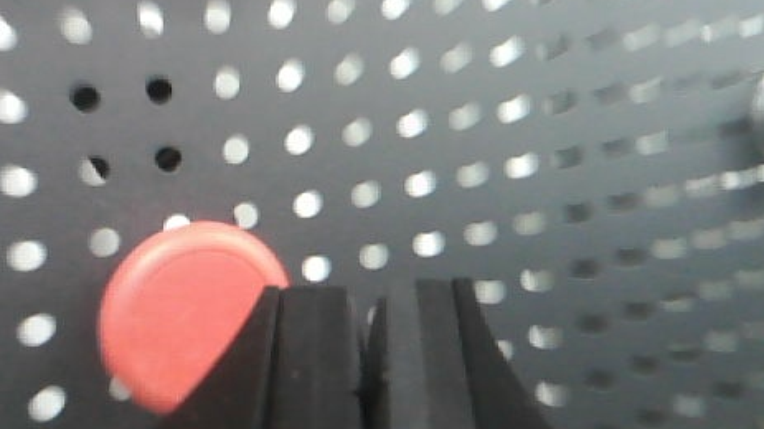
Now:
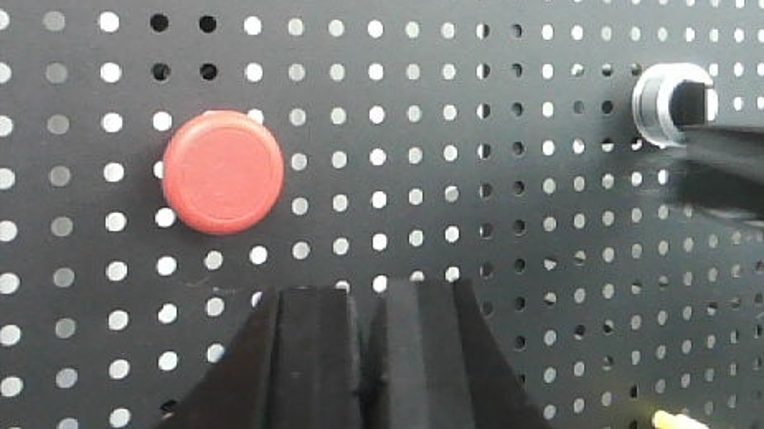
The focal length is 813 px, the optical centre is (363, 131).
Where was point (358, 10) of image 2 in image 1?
[376, 43]
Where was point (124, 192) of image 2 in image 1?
[56, 357]
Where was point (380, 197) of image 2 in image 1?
hidden
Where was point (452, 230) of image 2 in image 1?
[544, 330]
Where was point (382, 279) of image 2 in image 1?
hidden
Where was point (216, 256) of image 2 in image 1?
hidden
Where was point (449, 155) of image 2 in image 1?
[526, 228]
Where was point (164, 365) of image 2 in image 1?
out of view
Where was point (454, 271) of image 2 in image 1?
[555, 388]
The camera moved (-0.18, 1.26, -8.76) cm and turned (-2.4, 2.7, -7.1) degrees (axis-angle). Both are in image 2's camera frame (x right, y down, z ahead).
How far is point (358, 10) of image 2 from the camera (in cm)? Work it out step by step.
Same point in image 1: (376, 43)
Lens distortion: small
Corrected for the turn = (376, 43) rotated by (2.4, -2.7, 7.1) degrees = (351, 8)
Parallax in x = 351 - 358 = -7 px, too small to triangulate
Depth by eye ≈ 29.9 cm
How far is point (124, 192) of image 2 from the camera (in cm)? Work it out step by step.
Same point in image 1: (56, 357)
Lens distortion: small
Corrected for the turn = (56, 357) rotated by (2.4, -2.7, 7.1) degrees = (-9, 283)
Parallax in x = -9 - 124 = -133 px
Pixels from centre = -9 - 363 = -372 px
Depth = (focal length × move right - pixels from centre × move ahead) / parallax = (813 × (-0.18) - (-372) × (-8.76)) / (-133) = (-146.34 - 3258.72) / (-133) = -3405.06 / (-133) = 25.6 cm
